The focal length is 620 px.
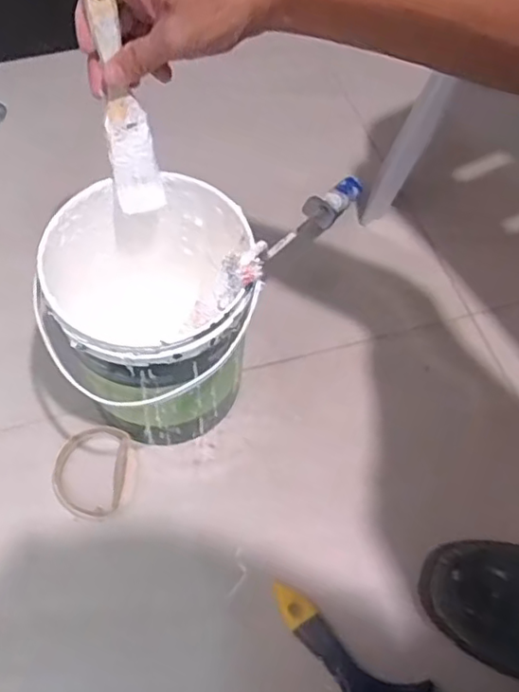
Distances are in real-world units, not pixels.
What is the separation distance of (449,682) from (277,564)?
0.552 ft

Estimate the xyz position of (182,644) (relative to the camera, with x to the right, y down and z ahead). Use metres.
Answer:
(-0.071, 0.267, 0.548)

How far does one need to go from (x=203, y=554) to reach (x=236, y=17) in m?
0.447

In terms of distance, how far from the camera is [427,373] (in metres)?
0.679

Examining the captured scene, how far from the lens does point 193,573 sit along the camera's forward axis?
56.9 cm

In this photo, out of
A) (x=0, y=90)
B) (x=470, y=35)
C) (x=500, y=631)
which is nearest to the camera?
(x=470, y=35)

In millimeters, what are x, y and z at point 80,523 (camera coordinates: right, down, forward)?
(-172, 169, 572)

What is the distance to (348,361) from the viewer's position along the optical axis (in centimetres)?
68.1

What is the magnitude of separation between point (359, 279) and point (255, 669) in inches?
16.82

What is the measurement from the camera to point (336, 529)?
599 millimetres

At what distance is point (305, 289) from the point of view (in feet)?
2.362

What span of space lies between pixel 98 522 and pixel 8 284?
1.027 ft

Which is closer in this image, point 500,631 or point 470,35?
point 470,35

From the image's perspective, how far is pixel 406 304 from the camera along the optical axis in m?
0.723

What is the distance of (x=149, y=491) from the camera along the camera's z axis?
0.593 meters

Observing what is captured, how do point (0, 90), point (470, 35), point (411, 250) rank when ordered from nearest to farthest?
1. point (470, 35)
2. point (411, 250)
3. point (0, 90)

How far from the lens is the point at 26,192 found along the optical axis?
2.558ft

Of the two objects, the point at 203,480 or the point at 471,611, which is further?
the point at 203,480

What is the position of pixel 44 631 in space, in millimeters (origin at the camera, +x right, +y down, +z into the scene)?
(-193, 255, 534)

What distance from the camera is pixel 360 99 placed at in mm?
856

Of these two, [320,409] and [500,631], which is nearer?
[500,631]

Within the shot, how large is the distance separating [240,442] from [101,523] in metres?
0.158

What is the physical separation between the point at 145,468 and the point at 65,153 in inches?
18.15
